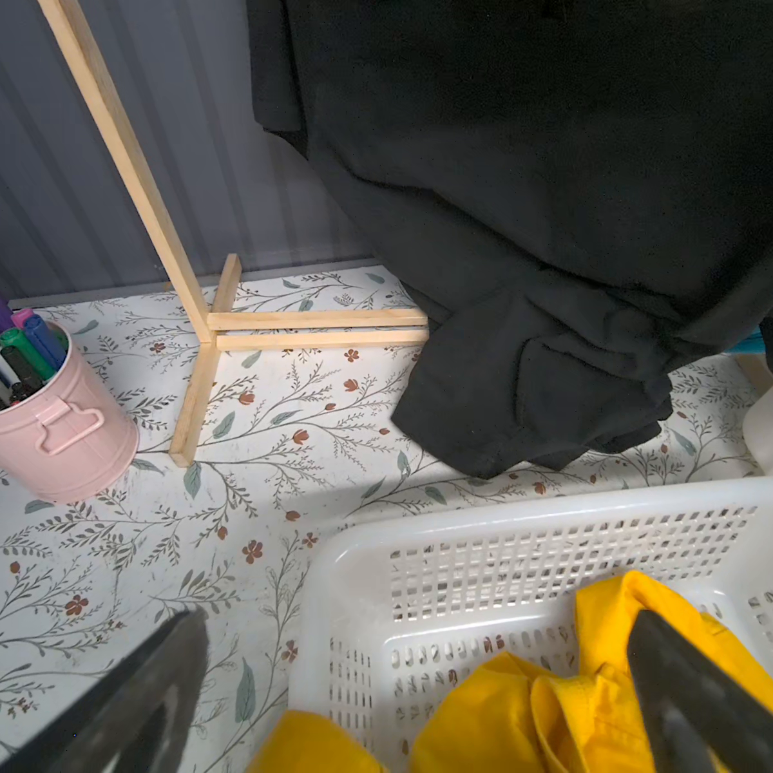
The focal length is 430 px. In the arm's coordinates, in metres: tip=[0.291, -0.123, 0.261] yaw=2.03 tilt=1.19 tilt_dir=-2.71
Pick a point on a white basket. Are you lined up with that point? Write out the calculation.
White basket: at (427, 591)
Going straight down, the gripper lands at: (392, 734)
Error right in the image ≈ 0.020 m
Error up in the image ≈ 0.066 m
Image right, in the arm's axes = (cos(yaw), sin(yaw)) = (cos(2.03), sin(2.03)) = (-0.443, 0.896)
Image up, in the arm's axes = (-sin(yaw), cos(yaw)) = (-0.896, -0.443)
Move = error right × image right + error up × image up = 0.020 × (-0.443, 0.896) + 0.066 × (-0.896, -0.443) = (-0.068, -0.011) m
New position = tip + move = (0.291, -0.123) + (-0.068, -0.011) = (0.223, -0.134) m
Length of the move = √((-0.068)² + (-0.011)²) = 0.069 m
Lined up (within 0.02 m)? 0.069 ≥ 0.02, so no
